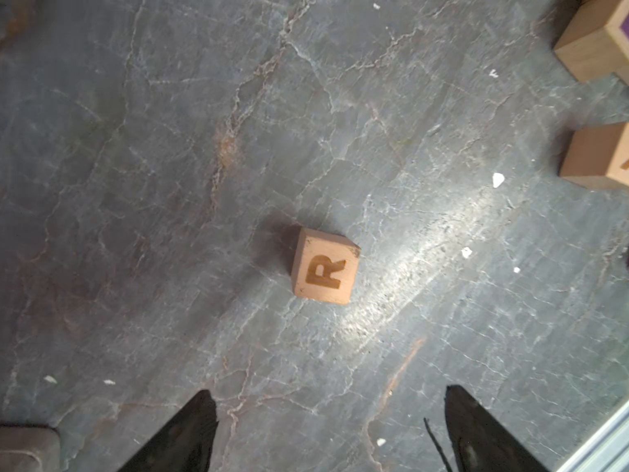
Along the approach direction, how far is the light-wood letter block at (611,155) past the fingertips, in millimeters?
106mm
If I want the fingers aimed exactly at the light-wood letter block at (611,155), how do I shift them without going forward, in millimeters?
166mm right / 59mm up
How far ahead of your fingertips is the light-wood cube at (326,254), counting only the way the gripper faces, in millimeters?
62mm
Which way is the light-wood cube at (326,254) from the fingertips, left or right, and how far, in millimeters?
2mm left
I want to point straight at the light-wood cube at (326,254). In my camera view, up or down?
up
